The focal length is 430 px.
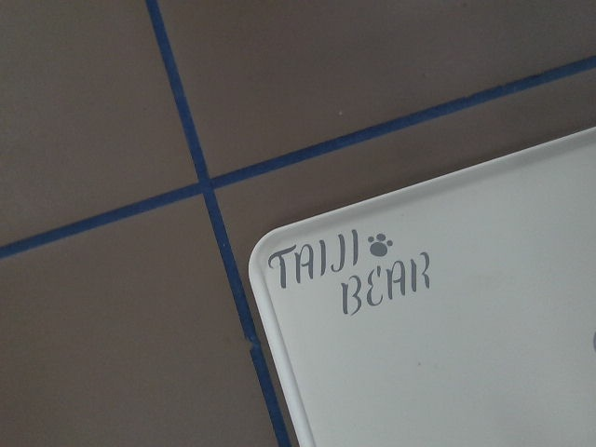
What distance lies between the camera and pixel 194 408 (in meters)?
0.360

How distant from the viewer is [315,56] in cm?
37.9

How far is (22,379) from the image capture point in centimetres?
36.3

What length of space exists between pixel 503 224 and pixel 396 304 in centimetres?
11.3

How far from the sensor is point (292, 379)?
1.171 feet

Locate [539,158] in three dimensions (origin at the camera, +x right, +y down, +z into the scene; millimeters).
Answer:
(205, -57, 368)

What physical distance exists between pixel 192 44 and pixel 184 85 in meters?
0.037

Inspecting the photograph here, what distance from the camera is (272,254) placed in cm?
36.5

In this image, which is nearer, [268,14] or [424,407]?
[424,407]

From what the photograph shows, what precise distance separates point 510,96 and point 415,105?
0.272 feet

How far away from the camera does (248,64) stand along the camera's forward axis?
0.379 metres

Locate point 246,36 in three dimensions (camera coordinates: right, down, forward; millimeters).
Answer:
(-46, -166, 381)

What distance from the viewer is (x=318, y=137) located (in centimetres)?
37.4

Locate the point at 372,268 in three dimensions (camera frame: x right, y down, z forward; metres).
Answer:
(0.062, 0.036, 0.364)

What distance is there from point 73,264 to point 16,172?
0.313 feet

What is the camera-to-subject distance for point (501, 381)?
357 mm

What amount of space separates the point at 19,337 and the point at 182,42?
290 mm

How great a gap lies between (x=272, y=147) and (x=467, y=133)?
0.554 feet

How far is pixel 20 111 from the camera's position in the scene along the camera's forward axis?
378 millimetres
